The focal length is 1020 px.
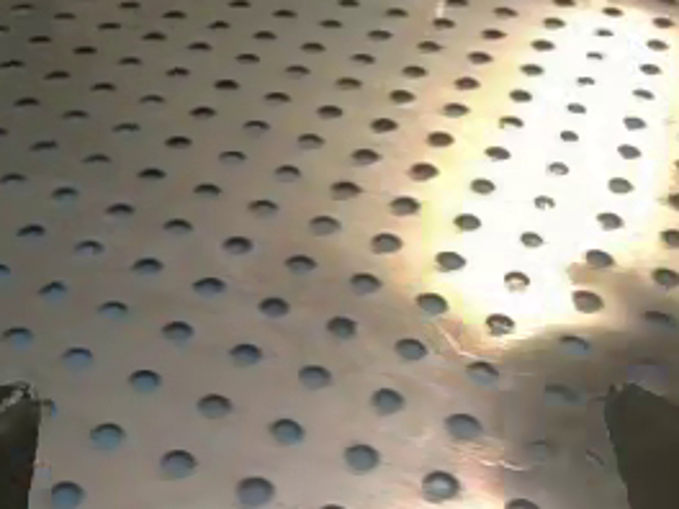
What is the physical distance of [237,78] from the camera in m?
0.280

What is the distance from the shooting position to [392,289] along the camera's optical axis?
0.221m

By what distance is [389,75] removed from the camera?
286mm

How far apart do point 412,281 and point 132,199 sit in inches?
2.72

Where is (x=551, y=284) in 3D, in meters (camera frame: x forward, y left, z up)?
(0.226, -0.045, -0.007)

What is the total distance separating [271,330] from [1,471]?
0.120 meters

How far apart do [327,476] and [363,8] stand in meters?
0.174

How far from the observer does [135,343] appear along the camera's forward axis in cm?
20.3

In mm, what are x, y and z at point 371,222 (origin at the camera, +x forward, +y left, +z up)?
(237, -7, 7)

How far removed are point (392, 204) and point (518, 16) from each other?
0.101 metres

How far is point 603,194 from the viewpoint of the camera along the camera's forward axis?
0.252 metres

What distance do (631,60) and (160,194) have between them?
0.473 ft

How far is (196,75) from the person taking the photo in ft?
0.918

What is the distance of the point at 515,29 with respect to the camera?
1.017 feet

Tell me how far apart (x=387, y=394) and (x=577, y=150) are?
99 millimetres

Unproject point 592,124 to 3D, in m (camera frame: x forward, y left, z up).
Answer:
(0.275, -0.065, 0.033)

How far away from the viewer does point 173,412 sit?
7.51 inches

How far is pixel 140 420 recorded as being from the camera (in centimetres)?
18.9
